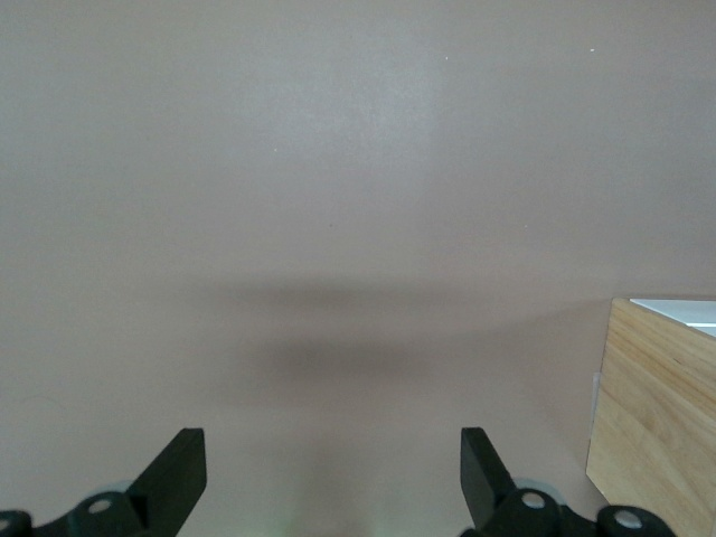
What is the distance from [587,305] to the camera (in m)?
0.55

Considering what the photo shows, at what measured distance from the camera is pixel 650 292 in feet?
1.81

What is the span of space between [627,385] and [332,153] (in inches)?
17.73

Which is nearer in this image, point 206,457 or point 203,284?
point 203,284

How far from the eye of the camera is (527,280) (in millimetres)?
547

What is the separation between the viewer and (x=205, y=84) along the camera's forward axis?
0.49 m

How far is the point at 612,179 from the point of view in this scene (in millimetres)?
524

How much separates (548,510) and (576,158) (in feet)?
1.67

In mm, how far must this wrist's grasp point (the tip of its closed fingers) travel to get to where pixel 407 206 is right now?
395

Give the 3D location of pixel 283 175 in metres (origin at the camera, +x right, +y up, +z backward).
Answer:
(-0.093, 0.117, -0.516)

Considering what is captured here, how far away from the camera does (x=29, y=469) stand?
585 millimetres

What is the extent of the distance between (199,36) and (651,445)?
0.68 meters

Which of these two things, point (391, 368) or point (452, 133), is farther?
point (391, 368)

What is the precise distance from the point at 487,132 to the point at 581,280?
221 mm

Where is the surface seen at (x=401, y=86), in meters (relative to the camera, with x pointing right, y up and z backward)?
(0.046, 0.216, -0.499)

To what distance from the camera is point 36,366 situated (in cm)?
55.8

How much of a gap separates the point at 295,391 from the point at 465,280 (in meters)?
0.26

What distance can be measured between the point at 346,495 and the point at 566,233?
458 mm

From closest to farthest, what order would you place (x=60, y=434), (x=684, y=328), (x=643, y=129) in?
1. (x=684, y=328)
2. (x=643, y=129)
3. (x=60, y=434)

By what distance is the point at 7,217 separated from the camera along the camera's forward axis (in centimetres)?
52.0

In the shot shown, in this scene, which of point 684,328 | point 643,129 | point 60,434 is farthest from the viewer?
point 60,434

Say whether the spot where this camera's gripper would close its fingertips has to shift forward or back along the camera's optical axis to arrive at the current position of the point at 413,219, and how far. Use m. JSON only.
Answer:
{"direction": "forward", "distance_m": 0.365}

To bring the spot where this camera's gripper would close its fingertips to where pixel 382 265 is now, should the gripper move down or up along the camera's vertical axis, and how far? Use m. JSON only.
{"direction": "up", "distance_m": 0.072}

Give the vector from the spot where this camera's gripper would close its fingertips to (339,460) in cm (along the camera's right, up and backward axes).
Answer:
(-2.0, -19.4, -42.7)

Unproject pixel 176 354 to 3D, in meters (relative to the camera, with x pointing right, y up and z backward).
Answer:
(-0.239, -0.104, -0.557)

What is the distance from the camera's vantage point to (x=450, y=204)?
52.6 cm

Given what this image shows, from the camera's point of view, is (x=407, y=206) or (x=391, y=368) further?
(x=391, y=368)
